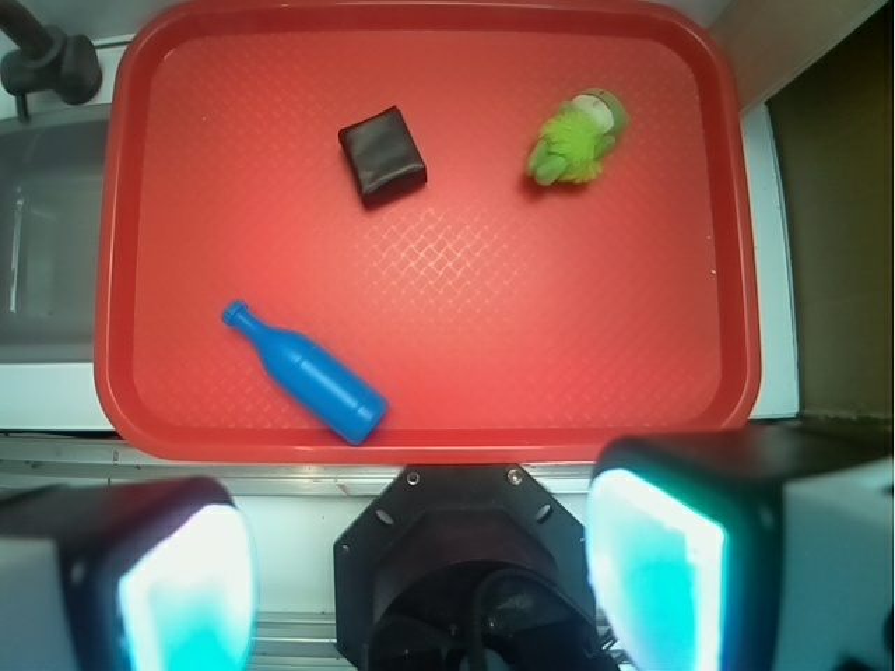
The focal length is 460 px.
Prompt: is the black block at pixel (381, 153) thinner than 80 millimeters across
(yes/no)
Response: Yes.

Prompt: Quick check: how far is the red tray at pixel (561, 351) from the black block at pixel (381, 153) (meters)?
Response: Roughly 0.166 meters.

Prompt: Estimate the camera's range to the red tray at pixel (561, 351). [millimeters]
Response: Roughly 292 millimeters.

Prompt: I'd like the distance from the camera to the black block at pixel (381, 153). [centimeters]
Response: Roughly 28.0 centimeters.

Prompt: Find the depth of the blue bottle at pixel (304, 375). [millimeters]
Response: Roughly 266 millimeters.

